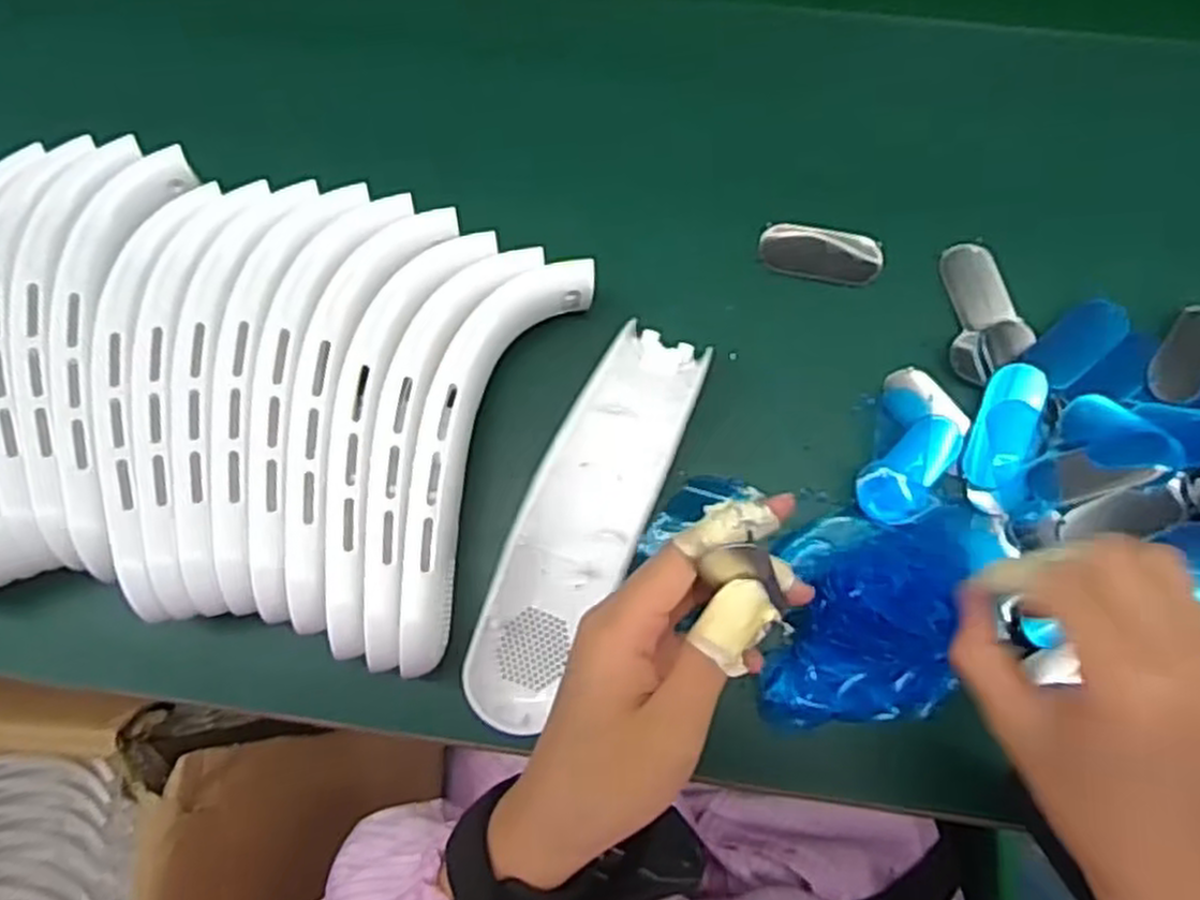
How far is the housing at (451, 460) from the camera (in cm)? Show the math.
Edges: (573, 259), (398, 674)
True span ≈ 20.2 cm
Span in the image = √((573 − 398)² + (674 − 259)²) = 450 px
Focal length ≈ 850 px
Depth = focal length × true span / span in the image = 850 × 20.2 / 450 = 38.2 cm
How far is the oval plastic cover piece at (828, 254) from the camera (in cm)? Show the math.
Edges: (757, 243), (883, 265)
True span ≈ 6.3 cm
Span in the image = √((883 − 757)² + (265 − 243)²) = 128 px
Depth = focal length × true span / span in the image = 850 × 6.3 / 128 = 41.8 cm
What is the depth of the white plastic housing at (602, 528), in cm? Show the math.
Edges: (660, 335), (488, 724)
True span ≈ 19.3 cm
Span in the image = √((660 − 488)² + (724 − 335)²) = 425 px
Depth = focal length × true span / span in the image = 850 × 19.3 / 425 = 38.6 cm
